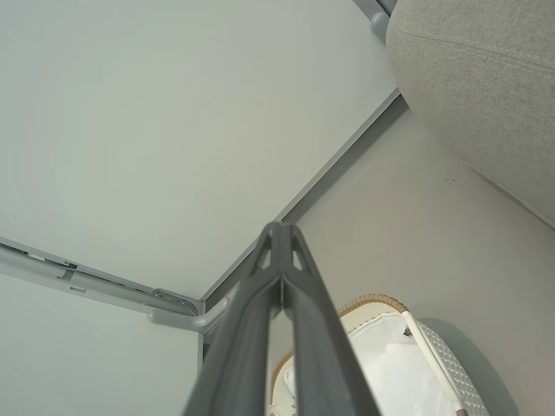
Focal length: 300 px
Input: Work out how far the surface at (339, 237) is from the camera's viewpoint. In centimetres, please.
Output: The surface at (339, 237) is at a depth of 73.5 centimetres.
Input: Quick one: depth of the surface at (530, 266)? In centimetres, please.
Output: The surface at (530, 266) is at a depth of 41.3 centimetres.
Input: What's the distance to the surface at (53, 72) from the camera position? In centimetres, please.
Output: Looking through the camera, the surface at (53, 72) is about 54.9 centimetres away.
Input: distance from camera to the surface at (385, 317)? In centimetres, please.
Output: Looking through the camera, the surface at (385, 317) is about 43.1 centimetres away.
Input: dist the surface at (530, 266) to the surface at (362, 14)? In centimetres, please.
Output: As the crow flies, the surface at (530, 266) to the surface at (362, 14) is 53.7 centimetres.
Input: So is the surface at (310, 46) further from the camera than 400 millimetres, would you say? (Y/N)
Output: Y.
